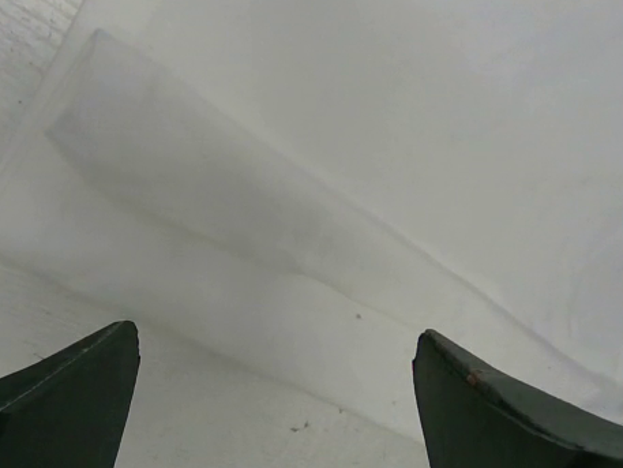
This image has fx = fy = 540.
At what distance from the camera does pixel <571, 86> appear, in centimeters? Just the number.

27.0

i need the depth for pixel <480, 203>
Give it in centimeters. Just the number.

26.8

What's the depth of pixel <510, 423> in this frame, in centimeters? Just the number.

8.1

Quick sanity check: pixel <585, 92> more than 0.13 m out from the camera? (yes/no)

yes

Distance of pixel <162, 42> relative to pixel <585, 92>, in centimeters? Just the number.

20.4

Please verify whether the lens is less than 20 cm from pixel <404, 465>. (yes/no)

no

